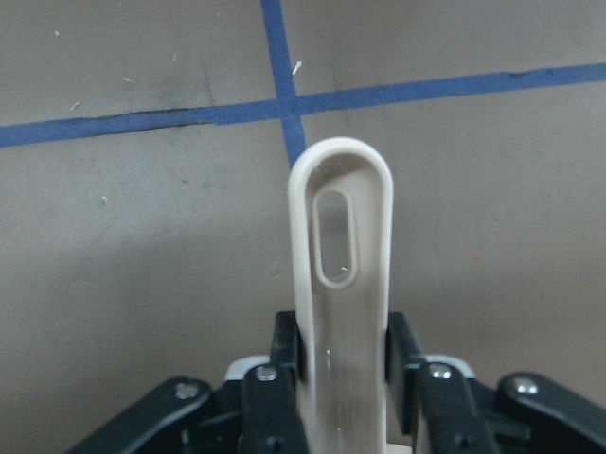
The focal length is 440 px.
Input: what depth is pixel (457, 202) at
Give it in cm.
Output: 23.4cm
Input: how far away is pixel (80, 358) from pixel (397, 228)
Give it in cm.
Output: 16.9cm
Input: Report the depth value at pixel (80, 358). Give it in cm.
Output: 21.3cm
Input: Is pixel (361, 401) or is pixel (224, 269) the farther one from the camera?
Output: pixel (224, 269)
